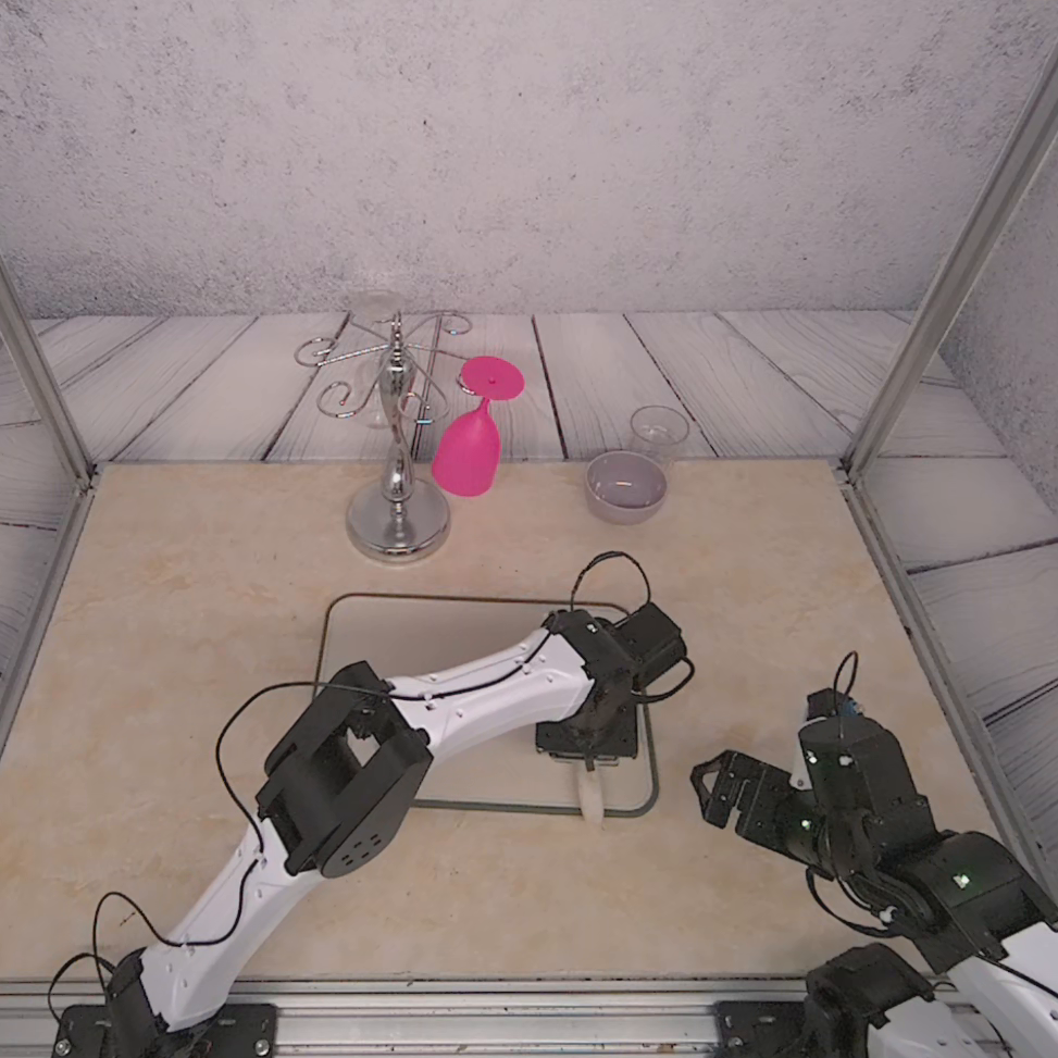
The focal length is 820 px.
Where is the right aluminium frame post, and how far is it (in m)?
(1054, 134), 0.877 m
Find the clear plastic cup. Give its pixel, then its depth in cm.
(661, 430), 121.7 cm
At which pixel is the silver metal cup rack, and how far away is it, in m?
(401, 517), 1.152 m
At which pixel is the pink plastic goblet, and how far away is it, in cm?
(467, 461), 103.5 cm
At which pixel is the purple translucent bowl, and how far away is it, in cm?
(624, 486), 116.7 cm
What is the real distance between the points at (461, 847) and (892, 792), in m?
0.442
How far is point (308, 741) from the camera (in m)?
0.581
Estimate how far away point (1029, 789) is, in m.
0.929
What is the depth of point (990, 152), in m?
0.920
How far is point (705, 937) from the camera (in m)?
0.814
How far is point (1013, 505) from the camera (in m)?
0.945
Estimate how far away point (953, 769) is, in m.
0.930
